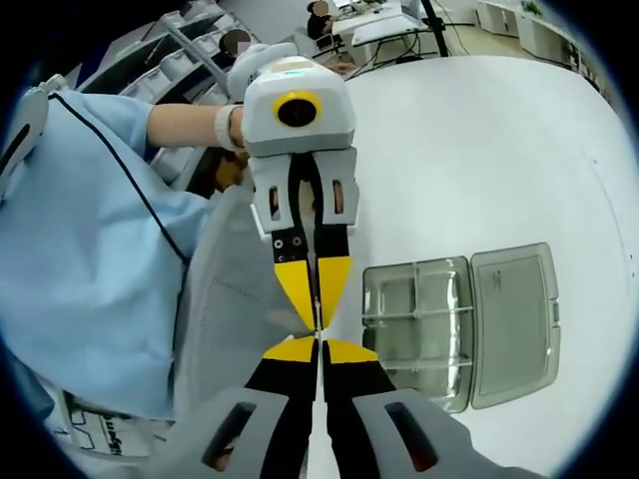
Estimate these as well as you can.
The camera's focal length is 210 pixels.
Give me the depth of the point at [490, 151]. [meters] 0.230 meters.
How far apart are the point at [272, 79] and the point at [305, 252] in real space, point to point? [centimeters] 10.6 centimeters.
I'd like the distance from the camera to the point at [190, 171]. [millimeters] 1167 millimeters.
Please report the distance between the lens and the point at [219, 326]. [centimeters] 23.8 centimeters.
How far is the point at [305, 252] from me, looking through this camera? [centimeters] 13.2 centimeters.
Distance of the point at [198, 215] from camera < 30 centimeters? Yep.
